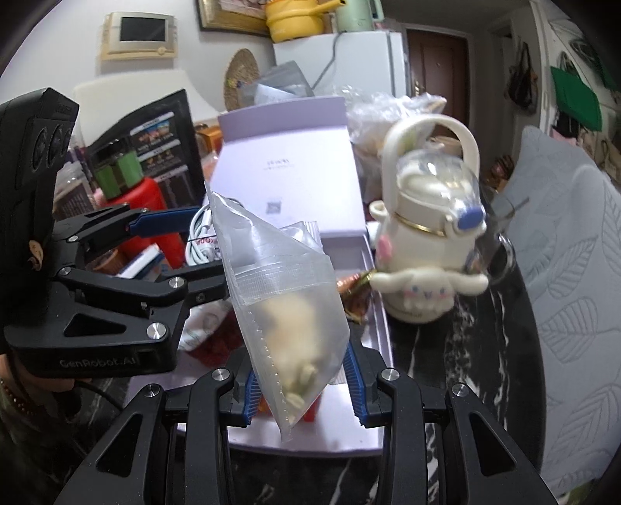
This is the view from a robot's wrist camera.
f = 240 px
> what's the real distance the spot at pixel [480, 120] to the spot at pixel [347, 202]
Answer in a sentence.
A straight line from the spot at pixel [480, 120] to the spot at pixel [347, 202] would be 3454 millimeters long.
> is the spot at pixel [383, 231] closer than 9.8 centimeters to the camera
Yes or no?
no
